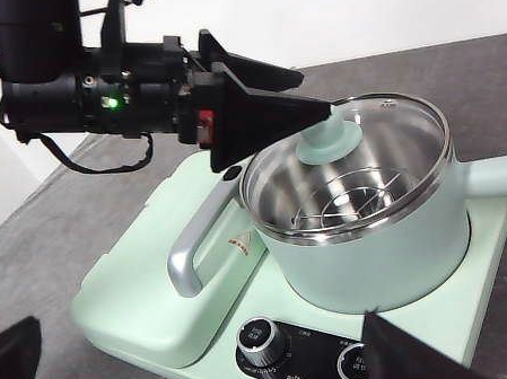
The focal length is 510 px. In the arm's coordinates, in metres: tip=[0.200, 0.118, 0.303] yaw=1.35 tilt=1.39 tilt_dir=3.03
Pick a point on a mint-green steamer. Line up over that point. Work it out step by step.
Mint-green steamer: pixel (372, 261)
Spot straight below the gripper: below the picture
Gap right in the picture ≈ 0.040 m
Gap up in the picture ≈ 0.182 m
Picture right, in the arm's axes = (cos(yaw), sin(yaw)) = (cos(1.35), sin(1.35)) = (0.219, 0.976)
Picture up, in the arm's axes = (-sin(yaw), cos(yaw)) = (-0.976, 0.219)
Move = gap right · picture right + gap up · picture up = 0.040 · (0.219, 0.976) + 0.182 · (-0.976, 0.219) = (-0.169, 0.079) m
Goal = tip + move = (0.200, 0.118) + (-0.169, 0.079) = (0.031, 0.197) m
Distance to move = √((-0.169)² + 0.079²) = 0.187 m
Lined up to begin with (within 0.02 m)? 0.187 ≥ 0.02, so no
